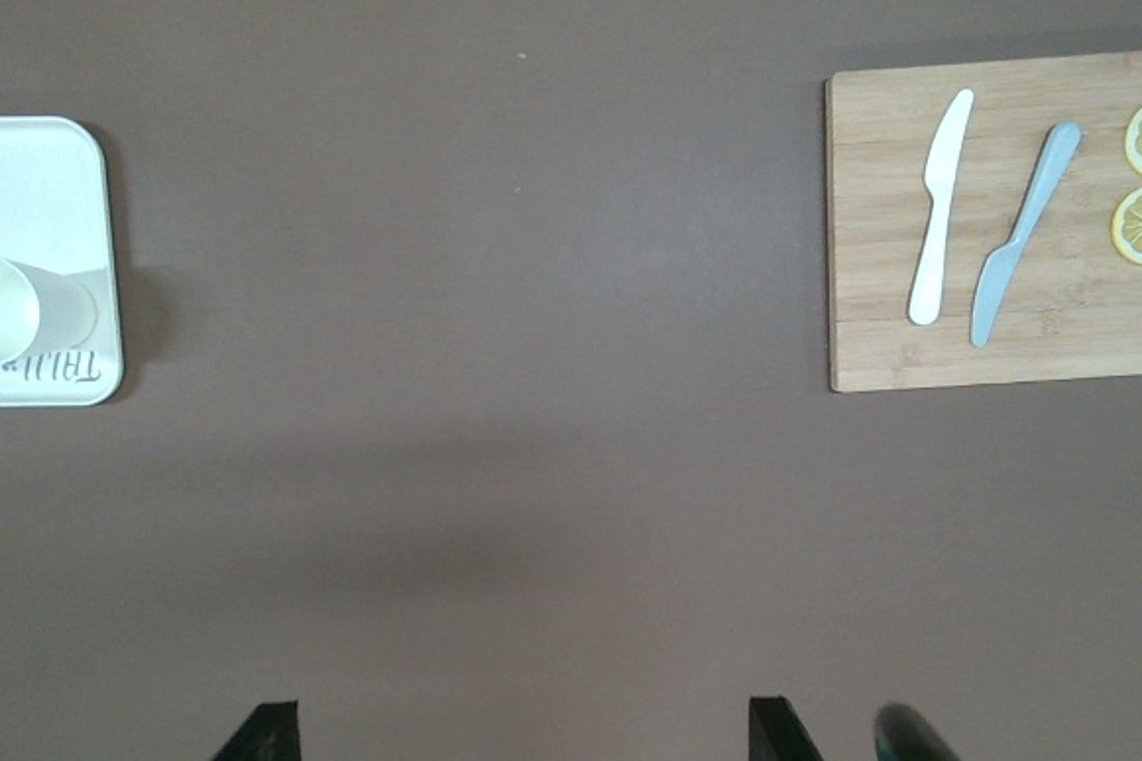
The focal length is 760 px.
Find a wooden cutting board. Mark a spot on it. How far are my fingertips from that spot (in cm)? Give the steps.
Where the fingertips would meet: at (524, 710), depth ≈ 16.4 cm
Wooden cutting board: at (1084, 313), depth ≈ 59.0 cm
Ahead = object depth − fingertip depth = 59.0 − 16.4 = 42.6 cm
Right of the fingertips ≈ 41.0 cm
Down from the fingertips ≈ -15.4 cm
Distance = √(ahead² + right² + down²) = √(42.6² + 41.0² + (-15.4)²) = 61.1 cm
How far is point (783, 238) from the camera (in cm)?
59.2
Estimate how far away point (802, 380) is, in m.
0.608
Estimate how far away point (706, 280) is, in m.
0.597
